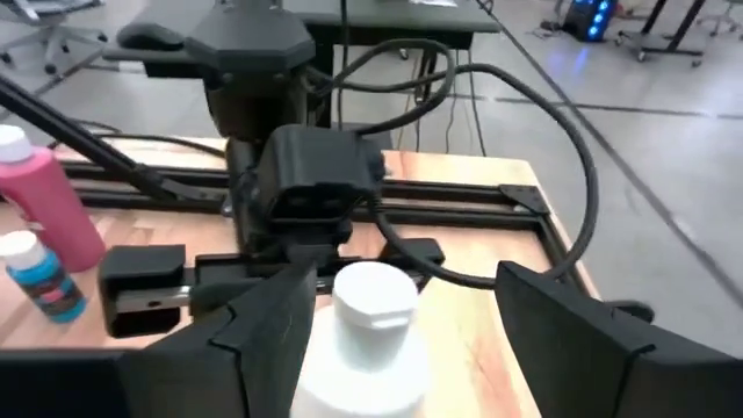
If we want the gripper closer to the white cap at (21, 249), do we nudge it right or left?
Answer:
left
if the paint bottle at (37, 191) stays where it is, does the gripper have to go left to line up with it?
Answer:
Yes.
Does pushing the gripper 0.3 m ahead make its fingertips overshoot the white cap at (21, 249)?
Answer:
Yes.
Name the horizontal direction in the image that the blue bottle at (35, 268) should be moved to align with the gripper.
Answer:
right
